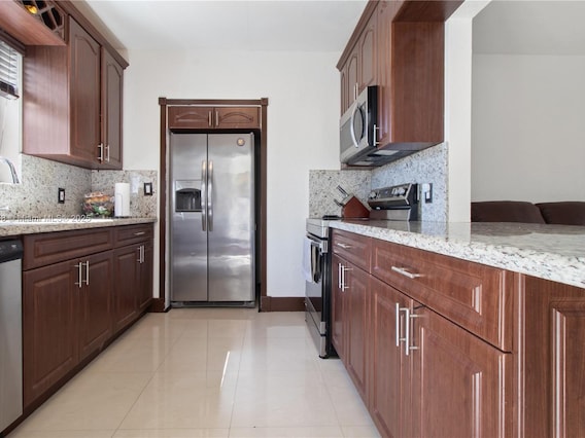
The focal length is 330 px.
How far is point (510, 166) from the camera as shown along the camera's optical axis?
3155 mm

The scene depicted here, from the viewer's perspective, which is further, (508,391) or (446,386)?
(446,386)

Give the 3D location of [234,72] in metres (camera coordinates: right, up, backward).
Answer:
(-0.58, 1.47, -3.32)

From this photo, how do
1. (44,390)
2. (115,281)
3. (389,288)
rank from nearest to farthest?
(389,288), (44,390), (115,281)

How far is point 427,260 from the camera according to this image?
3.07 ft

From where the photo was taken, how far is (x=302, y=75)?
333cm

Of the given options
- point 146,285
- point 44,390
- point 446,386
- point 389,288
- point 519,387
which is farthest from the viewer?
point 146,285

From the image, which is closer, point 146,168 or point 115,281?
point 115,281

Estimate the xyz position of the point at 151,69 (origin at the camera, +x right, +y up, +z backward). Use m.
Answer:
(-1.40, 1.49, -3.29)

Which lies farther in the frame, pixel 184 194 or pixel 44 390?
pixel 184 194

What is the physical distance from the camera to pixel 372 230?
1.37 meters

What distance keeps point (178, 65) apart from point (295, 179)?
162cm

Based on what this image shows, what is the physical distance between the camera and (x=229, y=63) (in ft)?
10.9

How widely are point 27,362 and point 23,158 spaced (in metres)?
1.59

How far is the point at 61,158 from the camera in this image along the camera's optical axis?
8.54 feet

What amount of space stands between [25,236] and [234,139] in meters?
2.10

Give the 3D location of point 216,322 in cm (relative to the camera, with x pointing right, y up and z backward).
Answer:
(-67, -92, -294)

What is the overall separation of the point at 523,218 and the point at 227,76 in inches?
116

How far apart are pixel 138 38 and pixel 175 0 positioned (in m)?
0.78

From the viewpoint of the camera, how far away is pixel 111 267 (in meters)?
2.35

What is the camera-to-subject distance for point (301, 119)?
3329mm

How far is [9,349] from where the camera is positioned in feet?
4.40

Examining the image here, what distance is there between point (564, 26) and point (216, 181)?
10.6 ft
